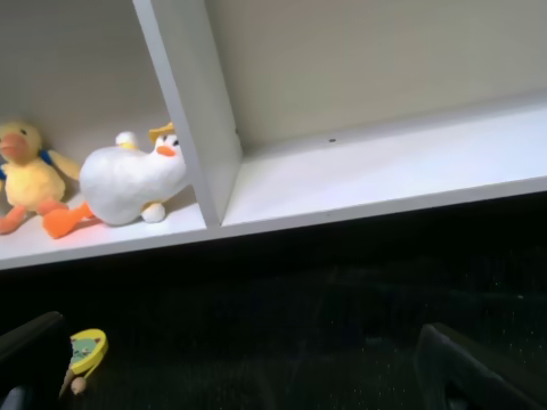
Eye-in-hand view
1. A point further along the ray from the white goose plush located at (131,178) past the yellow duck plush located at (27,174) lies on which side of the yellow duck plush located at (27,174), right or left?
(1) left
(2) right
1
2. If a printed copy of the photo were rotated by 180 degrees once, where would the white goose plush located at (131,178) be, right or left?
(1) left
(2) right
2
3. If you had to point to where the yellow duck plush located at (27,174) is, would you point left or right of centre?
(1) right
(2) left
2
